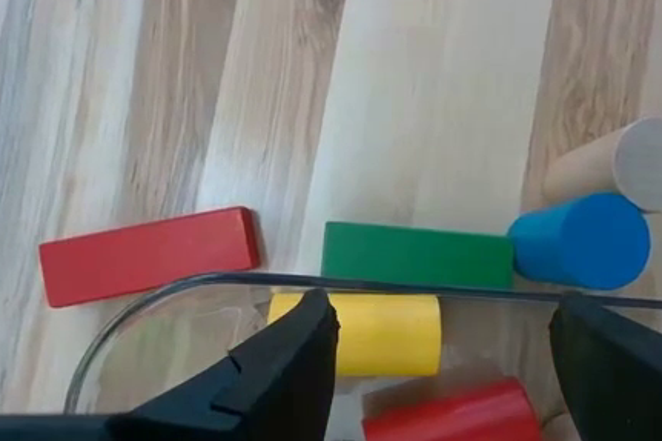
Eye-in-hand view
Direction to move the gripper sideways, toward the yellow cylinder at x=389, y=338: left.
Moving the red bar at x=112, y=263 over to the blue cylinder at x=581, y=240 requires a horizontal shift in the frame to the right.
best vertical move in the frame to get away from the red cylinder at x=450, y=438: up
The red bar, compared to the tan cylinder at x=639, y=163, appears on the left side in the image.
